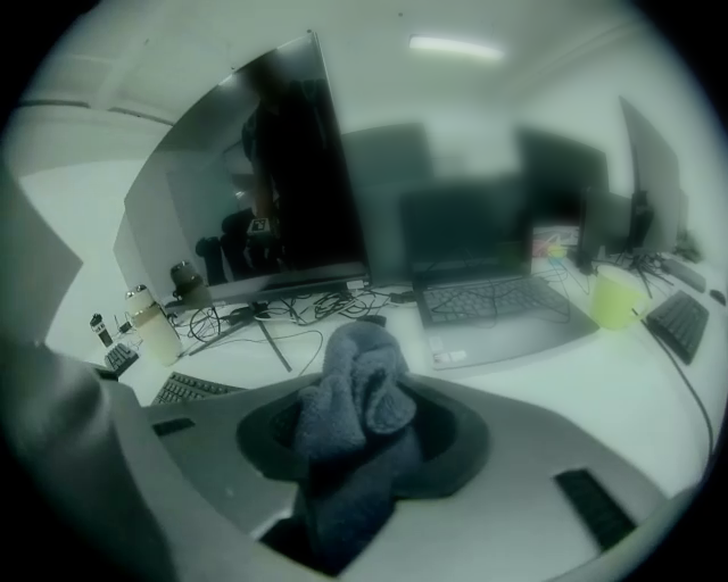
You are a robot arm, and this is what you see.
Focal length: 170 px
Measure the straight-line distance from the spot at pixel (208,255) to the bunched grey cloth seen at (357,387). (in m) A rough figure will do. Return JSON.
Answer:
{"answer_m": 0.36}
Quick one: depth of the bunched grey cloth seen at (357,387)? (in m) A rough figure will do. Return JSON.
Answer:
{"answer_m": 0.09}
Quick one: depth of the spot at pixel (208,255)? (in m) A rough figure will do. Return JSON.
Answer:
{"answer_m": 0.26}
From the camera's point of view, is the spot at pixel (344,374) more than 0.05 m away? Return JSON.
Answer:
{"answer": true}
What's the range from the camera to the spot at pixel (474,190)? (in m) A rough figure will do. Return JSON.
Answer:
{"answer_m": 0.29}
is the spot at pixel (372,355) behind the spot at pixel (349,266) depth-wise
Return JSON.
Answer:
{"answer": false}
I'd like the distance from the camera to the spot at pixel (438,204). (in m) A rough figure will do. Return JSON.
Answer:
{"answer_m": 0.32}
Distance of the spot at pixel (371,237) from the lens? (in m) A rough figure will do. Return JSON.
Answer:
{"answer_m": 0.38}
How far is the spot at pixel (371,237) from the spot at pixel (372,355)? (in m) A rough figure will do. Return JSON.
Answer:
{"answer_m": 0.33}
